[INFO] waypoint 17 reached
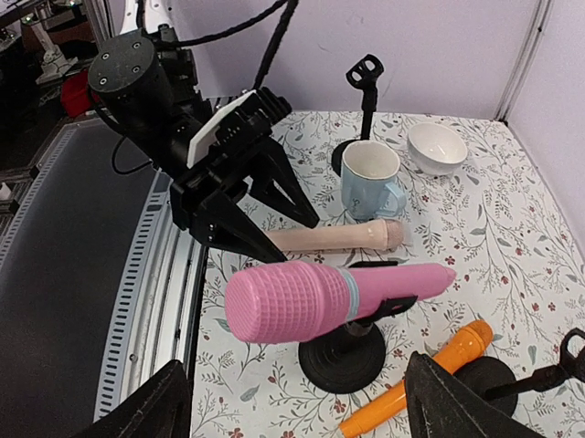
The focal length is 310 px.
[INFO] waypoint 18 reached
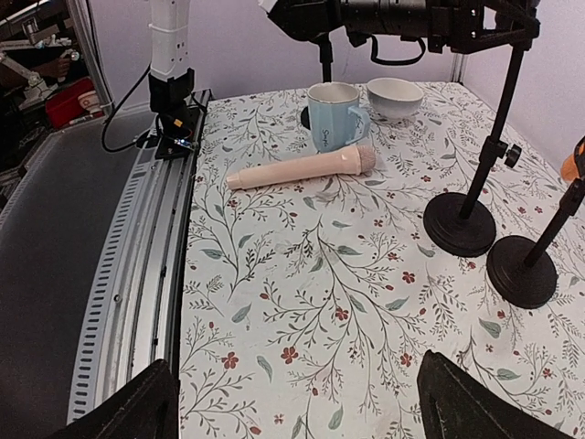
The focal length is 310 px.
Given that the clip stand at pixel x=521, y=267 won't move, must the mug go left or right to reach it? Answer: right
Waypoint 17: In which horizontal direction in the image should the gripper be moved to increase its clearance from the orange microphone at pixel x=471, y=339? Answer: left
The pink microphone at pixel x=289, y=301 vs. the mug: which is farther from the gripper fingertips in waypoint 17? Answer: the mug
